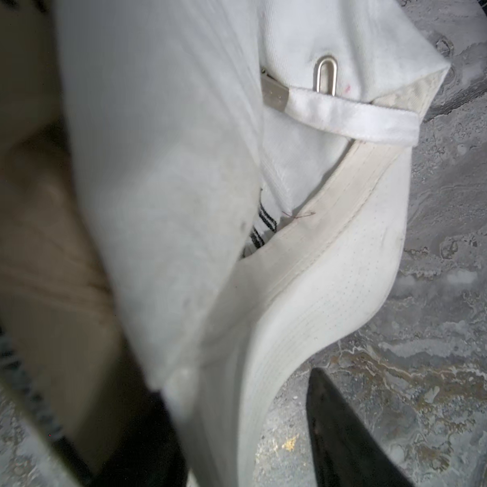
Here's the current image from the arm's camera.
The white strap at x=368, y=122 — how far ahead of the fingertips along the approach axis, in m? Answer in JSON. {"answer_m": 0.092}
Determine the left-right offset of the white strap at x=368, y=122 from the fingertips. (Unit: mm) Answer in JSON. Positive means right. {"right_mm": 62}
